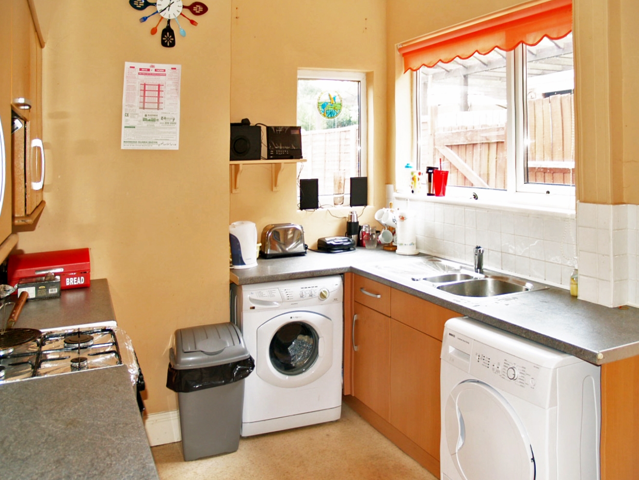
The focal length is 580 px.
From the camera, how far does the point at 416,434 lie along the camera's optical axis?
2.84 m

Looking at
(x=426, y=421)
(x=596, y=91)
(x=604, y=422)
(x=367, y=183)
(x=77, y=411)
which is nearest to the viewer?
(x=77, y=411)

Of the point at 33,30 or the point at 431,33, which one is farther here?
the point at 431,33

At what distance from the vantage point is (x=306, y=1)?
12.1 feet

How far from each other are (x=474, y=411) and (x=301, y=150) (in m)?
1.90

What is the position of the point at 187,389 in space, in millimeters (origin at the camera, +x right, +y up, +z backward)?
(-643, -727, -2842)

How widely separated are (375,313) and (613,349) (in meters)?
1.41

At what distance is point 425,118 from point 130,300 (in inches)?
86.0

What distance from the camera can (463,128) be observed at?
3550 millimetres

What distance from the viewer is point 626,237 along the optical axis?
2.36 metres

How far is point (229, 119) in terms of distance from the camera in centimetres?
313

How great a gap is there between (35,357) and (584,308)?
2.01 m

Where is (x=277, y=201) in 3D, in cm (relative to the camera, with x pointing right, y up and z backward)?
(-26, 25, -372)

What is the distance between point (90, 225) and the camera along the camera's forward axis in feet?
9.59

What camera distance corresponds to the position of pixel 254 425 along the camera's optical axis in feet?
10.4

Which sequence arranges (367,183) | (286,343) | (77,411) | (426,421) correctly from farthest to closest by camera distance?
(367,183) > (286,343) > (426,421) > (77,411)

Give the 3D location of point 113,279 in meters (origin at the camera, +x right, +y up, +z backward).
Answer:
(-1.06, -0.20, -3.00)

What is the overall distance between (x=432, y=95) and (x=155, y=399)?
2510 millimetres

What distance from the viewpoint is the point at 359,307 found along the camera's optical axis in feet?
10.9

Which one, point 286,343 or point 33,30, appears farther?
point 286,343

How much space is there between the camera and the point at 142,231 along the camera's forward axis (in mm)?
3030

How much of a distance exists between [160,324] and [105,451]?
2037 mm

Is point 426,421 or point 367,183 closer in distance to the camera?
point 426,421
